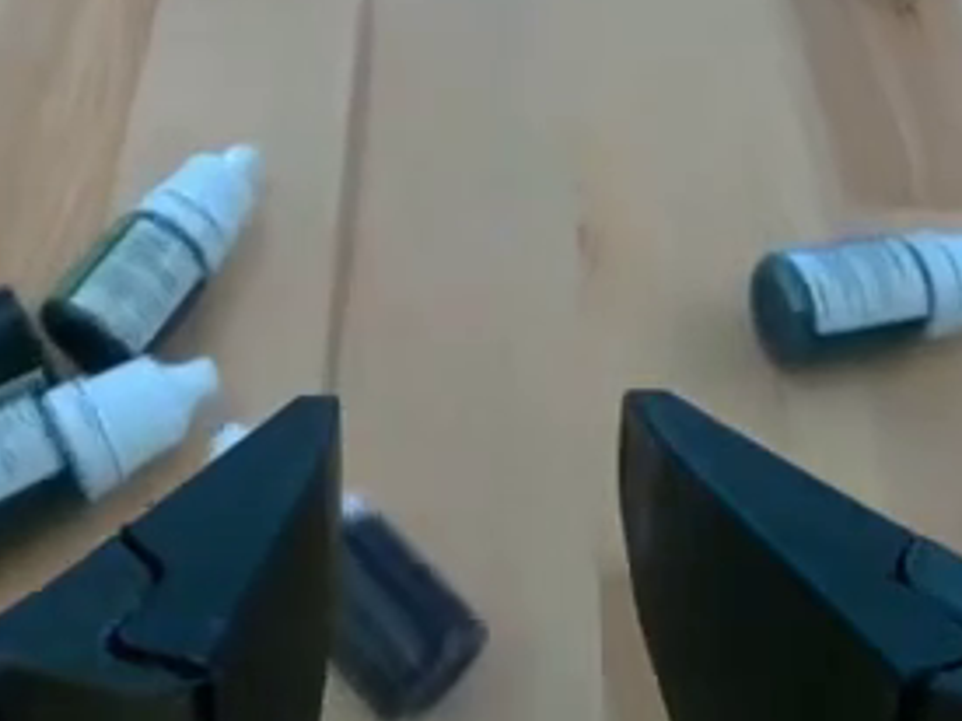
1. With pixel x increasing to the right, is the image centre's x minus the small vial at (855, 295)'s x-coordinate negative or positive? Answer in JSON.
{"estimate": "negative"}
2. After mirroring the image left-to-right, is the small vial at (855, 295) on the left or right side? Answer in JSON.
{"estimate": "left"}
